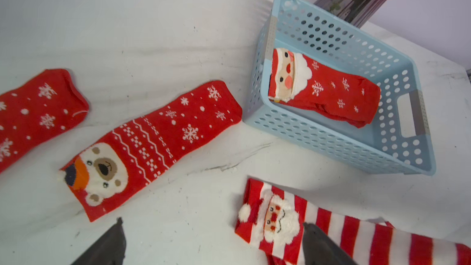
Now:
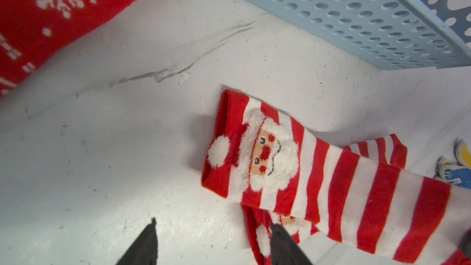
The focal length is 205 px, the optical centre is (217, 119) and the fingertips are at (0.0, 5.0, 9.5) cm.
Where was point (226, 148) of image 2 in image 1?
[248, 211]
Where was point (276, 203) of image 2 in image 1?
[284, 253]
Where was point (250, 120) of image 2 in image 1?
[264, 196]
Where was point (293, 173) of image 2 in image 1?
[296, 233]
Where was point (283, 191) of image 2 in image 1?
[288, 245]
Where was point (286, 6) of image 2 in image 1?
[288, 136]
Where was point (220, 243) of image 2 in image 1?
out of view
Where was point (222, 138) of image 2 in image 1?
[246, 205]
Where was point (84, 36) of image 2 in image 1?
[196, 149]
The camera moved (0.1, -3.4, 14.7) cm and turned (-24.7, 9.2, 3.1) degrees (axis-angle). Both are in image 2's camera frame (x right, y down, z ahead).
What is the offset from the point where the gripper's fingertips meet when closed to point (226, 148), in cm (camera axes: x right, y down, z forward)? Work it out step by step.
Match in image 1: (248, 211)
Lens distortion: small, but non-square pixels can throw off triangulation
Depth by eye ≈ 14.9 cm
Right of the camera = (x - centre x) × depth / focal length = (226 - 217) × 14.9 / 205 = 0.7 cm
Down from the camera = (y - centre y) × depth / focal length = (148 - 119) × 14.9 / 205 = 2.1 cm
Offset = (right, down, depth) - fingertips = (0.7, 2.1, 14.9) - (0.0, 5.0, 9.5) = (0.7, -2.9, 5.4) cm
Between the fingers? no
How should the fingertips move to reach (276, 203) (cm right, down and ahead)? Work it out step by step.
Match in image 1: (284, 253)
Lens distortion: small, but non-square pixels can throw off triangulation
Depth by eye ≈ 16.6 cm
Right of the camera ≈ 4.8 cm
Down from the camera ≈ 6.4 cm
Offset = (right, down, depth) - fingertips = (4.8, 6.4, 16.6) - (0.0, 5.0, 9.5) = (4.8, 1.4, 7.1) cm
Between the fingers? no
